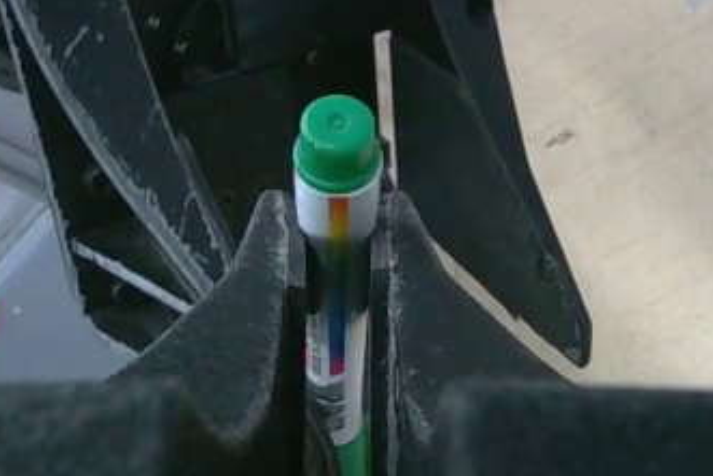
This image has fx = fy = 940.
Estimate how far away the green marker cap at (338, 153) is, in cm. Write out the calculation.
Real span ≈ 1.2 cm
Opposite edges: (338, 95), (338, 194)
Span in the image = 194 − 95 = 99 px
Distance = focal length × real span ÷ span in the image = 940 × 1.2 ÷ 99 = 11.4 cm
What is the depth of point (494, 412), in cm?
3.3
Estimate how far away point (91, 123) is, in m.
0.180
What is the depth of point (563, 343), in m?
0.198
